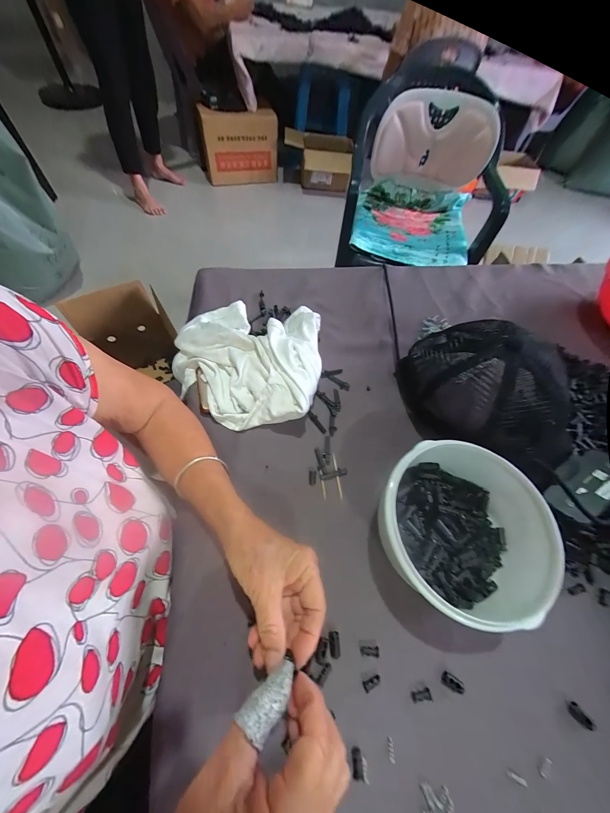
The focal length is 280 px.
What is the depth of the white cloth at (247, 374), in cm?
40.1
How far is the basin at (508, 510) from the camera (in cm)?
29.2
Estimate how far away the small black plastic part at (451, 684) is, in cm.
25.9
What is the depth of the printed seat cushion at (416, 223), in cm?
90.9
